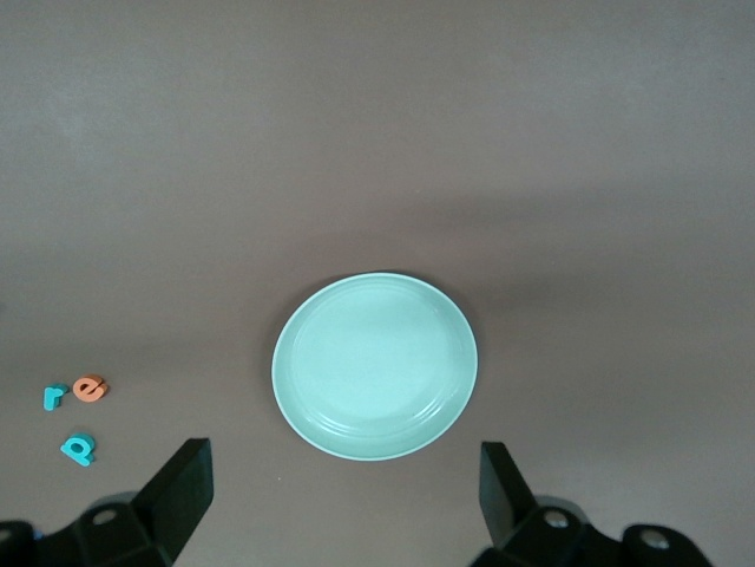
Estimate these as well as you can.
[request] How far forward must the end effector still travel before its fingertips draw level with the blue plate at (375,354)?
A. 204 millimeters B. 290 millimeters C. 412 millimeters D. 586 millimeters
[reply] B
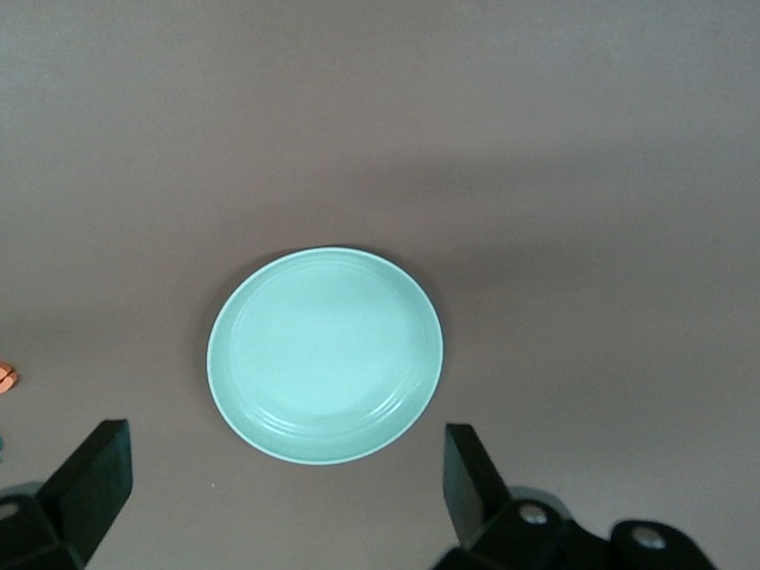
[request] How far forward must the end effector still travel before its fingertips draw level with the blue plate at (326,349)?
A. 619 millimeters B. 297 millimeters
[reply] B
